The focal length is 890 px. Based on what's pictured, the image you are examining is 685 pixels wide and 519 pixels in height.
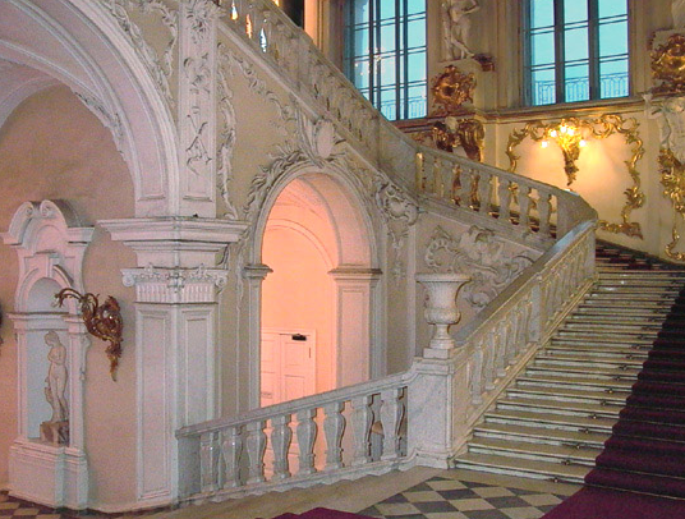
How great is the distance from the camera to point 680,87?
497 inches

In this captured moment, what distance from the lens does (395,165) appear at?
1146 cm

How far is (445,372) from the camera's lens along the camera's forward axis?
23.5ft

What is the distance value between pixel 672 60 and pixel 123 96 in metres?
8.23

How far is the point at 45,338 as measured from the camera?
979cm

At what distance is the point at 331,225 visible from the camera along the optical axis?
11.1 meters

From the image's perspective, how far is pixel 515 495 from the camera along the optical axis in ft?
20.4

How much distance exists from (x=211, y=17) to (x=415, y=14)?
7694 millimetres

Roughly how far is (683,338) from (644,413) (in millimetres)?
1777

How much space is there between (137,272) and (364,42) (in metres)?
9.07

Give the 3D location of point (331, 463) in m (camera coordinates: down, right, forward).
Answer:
(1.68, -0.09, 7.35)

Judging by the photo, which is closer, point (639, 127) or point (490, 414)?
point (490, 414)

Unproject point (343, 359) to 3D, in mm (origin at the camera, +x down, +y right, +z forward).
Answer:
(1282, 7, 11366)

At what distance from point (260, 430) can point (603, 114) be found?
8109 millimetres

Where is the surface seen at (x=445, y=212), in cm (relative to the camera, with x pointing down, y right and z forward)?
(-60, 131, 1137)

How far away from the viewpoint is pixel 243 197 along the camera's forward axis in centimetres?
898

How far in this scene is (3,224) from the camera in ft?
33.0

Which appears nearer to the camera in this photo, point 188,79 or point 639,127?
point 188,79

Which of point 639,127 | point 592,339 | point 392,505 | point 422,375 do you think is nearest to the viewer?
point 392,505

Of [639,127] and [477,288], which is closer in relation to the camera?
[477,288]

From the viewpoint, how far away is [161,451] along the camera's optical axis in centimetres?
833

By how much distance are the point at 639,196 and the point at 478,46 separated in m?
3.59

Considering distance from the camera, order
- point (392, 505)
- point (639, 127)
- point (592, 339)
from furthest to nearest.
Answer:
point (639, 127) → point (592, 339) → point (392, 505)
